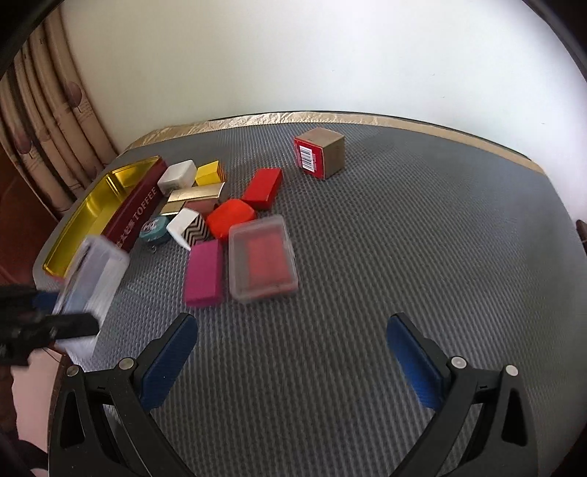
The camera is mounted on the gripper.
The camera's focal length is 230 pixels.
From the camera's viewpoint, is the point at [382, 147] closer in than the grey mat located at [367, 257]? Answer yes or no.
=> no
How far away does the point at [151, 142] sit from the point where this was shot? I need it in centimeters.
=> 50.8 centimeters
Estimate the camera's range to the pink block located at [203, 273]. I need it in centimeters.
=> 17.9 centimeters
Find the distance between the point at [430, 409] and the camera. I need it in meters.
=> 0.105 meters
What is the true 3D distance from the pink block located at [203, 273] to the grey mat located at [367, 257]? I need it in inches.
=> 5.5 inches
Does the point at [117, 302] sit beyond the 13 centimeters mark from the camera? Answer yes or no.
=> yes
